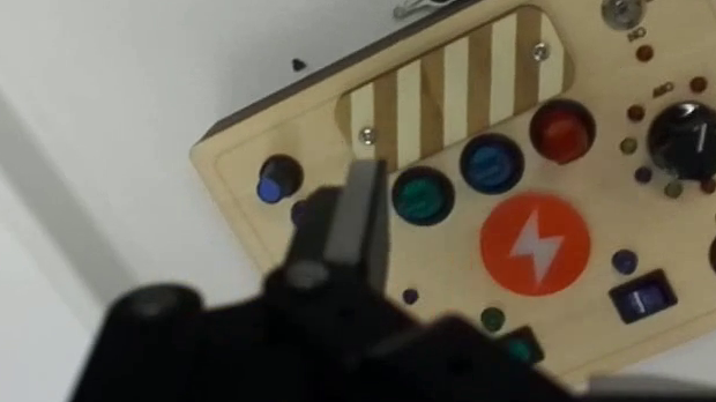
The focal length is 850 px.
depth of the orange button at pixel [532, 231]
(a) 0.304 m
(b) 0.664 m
a
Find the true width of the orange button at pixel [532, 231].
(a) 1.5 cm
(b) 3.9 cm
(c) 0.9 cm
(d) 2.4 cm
b
